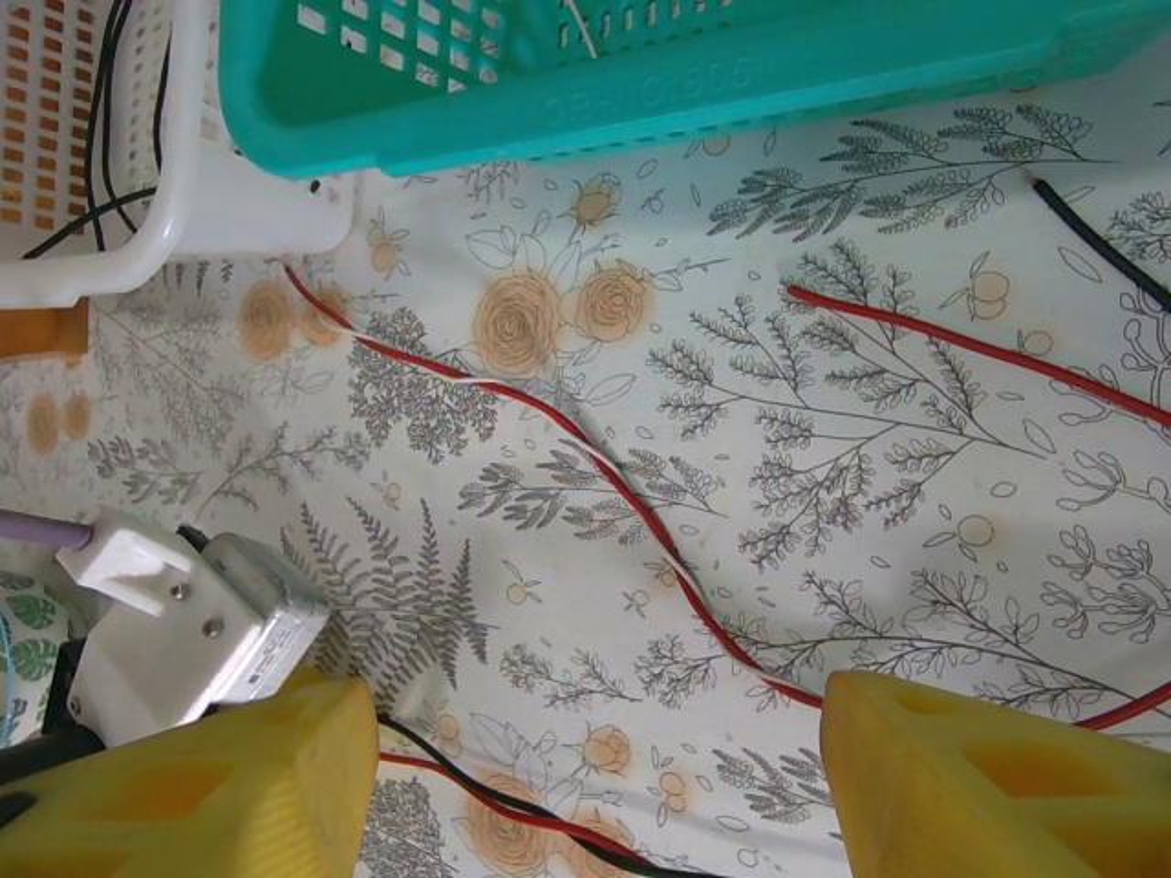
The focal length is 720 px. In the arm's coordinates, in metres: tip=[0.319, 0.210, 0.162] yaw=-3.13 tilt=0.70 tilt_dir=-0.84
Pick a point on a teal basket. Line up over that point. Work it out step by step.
Teal basket: pixel (399, 86)
Where the gripper would land: (826, 577)
Error right in the picture ≈ -0.114 m
Error up in the picture ≈ 0.160 m
Picture right, in the arm's axes = (cos(yaw), sin(yaw)) = (cos(-3.13), sin(-3.13)) = (-1.000, -0.012)
Picture up, in the arm's axes = (-sin(yaw), cos(yaw)) = (0.012, -1.000)
Move = error right × picture right + error up × picture up = -0.114 × (-1.000, -0.012) + 0.160 × (0.012, -1.000) = (0.116, -0.159) m
Goal = tip + move = (0.319, 0.210) + (0.116, -0.159) = (0.435, 0.051) m
Distance to move = √(0.116² + (-0.159)²) = 0.197 m
Lined up already (within 0.02 m)? 0.197 ≥ 0.02, so no
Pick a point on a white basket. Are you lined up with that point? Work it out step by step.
White basket: pixel (216, 205)
Where the gripper would land: (826, 577)
Error right in the picture ≈ -0.172 m
Error up in the picture ≈ 0.124 m
Picture right, in the arm's axes = (cos(yaw), sin(yaw)) = (cos(-3.13), sin(-3.13)) = (-1.000, -0.012)
Picture up, in the arm's axes = (-sin(yaw), cos(yaw)) = (0.012, -1.000)
Move = error right × picture right + error up × picture up = -0.172 × (-1.000, -0.012) + 0.124 × (0.012, -1.000) = (0.173, -0.122) m
Goal = tip + move = (0.319, 0.210) + (0.173, -0.122) = (0.492, 0.088) m
Distance to move = √(0.173² + (-0.122)²) = 0.212 m
Lined up (within 0.02 m)? 0.212 ≥ 0.02, so no
